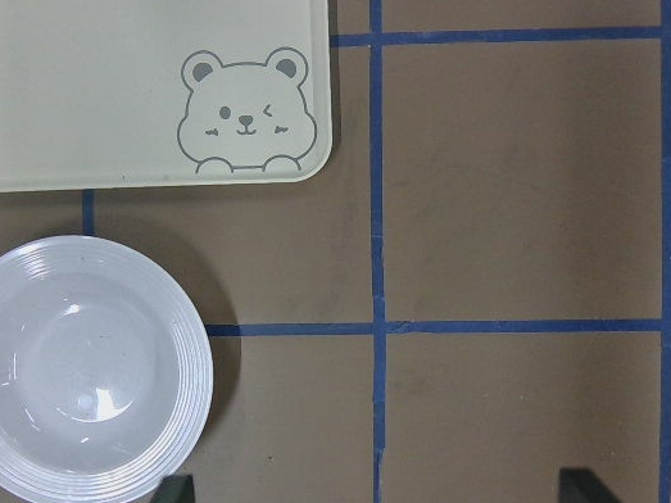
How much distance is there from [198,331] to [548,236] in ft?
0.969

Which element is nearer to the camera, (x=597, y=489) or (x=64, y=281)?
(x=597, y=489)

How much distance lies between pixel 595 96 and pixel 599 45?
42mm

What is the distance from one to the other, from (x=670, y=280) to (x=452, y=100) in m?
0.233

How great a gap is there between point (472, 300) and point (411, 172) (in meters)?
0.119

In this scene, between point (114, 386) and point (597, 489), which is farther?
point (114, 386)

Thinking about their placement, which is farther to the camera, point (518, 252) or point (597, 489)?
point (518, 252)

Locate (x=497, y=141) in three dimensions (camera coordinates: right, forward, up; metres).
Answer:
(0.133, 0.497, 0.090)

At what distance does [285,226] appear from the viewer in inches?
19.71

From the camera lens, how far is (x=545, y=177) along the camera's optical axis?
49.6 cm

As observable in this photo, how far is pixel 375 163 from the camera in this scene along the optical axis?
1.636ft

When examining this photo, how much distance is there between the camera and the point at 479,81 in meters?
0.496

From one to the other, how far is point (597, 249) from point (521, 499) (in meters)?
0.219

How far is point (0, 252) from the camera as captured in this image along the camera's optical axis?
0.506m

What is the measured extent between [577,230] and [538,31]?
0.545 feet

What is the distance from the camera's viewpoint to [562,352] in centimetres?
49.7

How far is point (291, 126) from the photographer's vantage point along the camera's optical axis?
0.497 meters

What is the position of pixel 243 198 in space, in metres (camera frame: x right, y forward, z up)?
(-0.077, 0.501, 0.045)

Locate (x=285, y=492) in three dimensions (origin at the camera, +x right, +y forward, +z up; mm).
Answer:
(-43, 503, -205)

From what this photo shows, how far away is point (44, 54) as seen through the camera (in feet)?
1.641

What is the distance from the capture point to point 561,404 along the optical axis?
49.7 cm
